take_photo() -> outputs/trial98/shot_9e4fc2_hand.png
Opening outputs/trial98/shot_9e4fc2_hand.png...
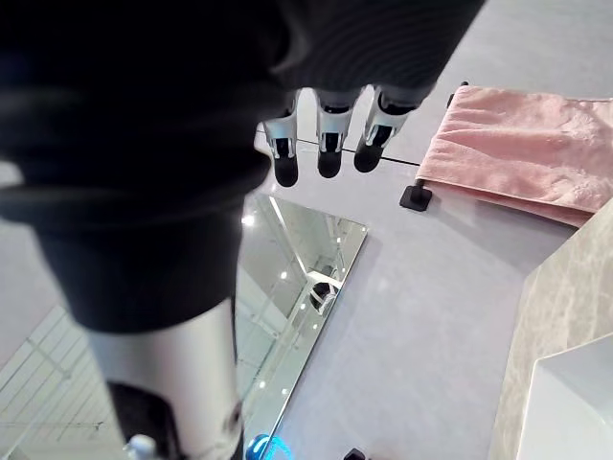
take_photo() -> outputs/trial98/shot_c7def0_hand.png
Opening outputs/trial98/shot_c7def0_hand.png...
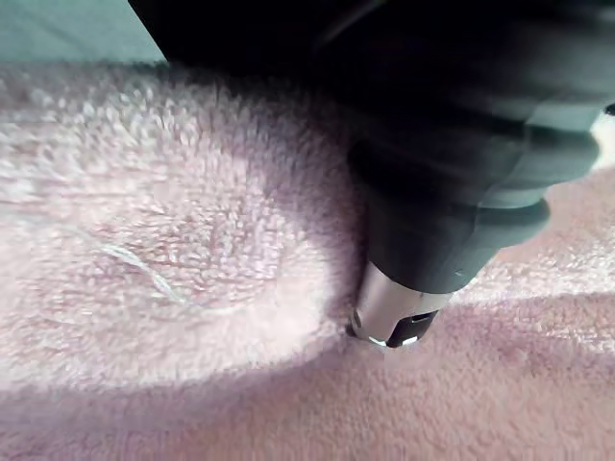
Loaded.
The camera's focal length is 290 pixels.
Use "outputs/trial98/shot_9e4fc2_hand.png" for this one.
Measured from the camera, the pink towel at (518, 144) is 60.0 cm away.
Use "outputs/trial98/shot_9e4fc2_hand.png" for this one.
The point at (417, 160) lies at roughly 73.6 cm from the camera.
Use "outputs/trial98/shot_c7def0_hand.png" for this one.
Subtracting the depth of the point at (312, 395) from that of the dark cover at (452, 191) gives -2.7 cm.
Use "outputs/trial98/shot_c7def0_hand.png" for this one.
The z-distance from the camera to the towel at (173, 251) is 7.1 cm.
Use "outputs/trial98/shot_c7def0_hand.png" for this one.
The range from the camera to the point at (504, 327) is 10.0 cm.
